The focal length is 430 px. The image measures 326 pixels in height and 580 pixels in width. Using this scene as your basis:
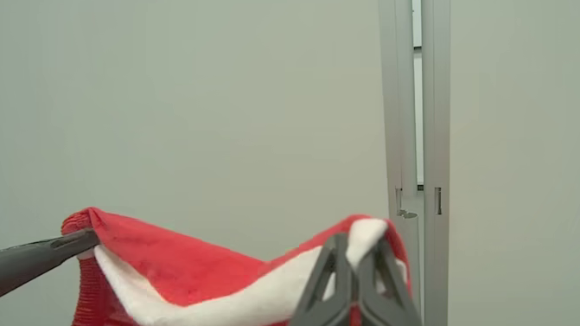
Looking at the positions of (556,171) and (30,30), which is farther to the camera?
(30,30)

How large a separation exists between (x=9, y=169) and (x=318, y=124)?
54.3 cm

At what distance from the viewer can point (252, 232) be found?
1.854 feet

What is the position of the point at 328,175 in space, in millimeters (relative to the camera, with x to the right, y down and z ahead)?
(47, 15, 512)

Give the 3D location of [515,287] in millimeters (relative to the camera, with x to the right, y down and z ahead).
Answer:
(250, 137, 436)

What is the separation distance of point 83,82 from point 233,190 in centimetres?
27.6

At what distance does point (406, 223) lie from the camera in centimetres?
48.0

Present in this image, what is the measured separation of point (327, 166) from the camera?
513mm

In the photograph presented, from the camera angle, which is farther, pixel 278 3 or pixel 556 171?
pixel 278 3

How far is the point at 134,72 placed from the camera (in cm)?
61.1

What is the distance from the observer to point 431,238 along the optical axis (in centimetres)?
47.1

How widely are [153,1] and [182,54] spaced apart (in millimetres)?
77

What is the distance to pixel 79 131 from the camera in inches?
26.25

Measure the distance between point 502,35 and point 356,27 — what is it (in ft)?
0.503

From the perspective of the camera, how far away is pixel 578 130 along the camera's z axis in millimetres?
399

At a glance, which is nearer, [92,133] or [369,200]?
[369,200]

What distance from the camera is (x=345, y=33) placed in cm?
48.7

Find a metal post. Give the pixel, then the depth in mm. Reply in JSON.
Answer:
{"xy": [436, 98], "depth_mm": 458}
